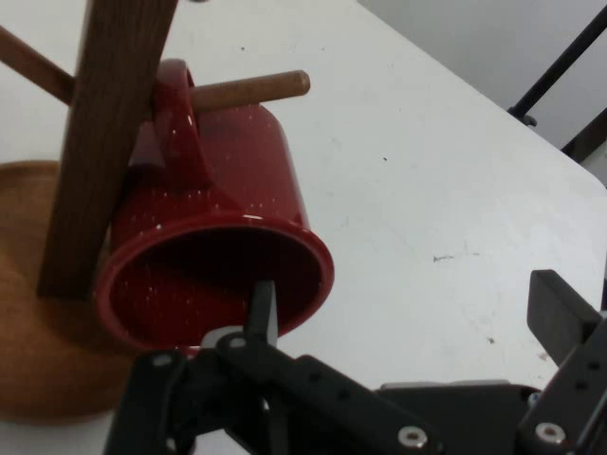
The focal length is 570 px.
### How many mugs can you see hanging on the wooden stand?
There is one mug hanging on the stand.

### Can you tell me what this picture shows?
A dark gripper is reaching toward a red mug that hangs from a peg on a wooden stand, above a white table.

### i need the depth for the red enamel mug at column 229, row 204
21.6 cm

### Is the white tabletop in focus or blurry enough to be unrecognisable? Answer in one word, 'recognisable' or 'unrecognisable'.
Recognisable

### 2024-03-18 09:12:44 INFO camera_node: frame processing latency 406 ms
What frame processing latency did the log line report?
406 ms

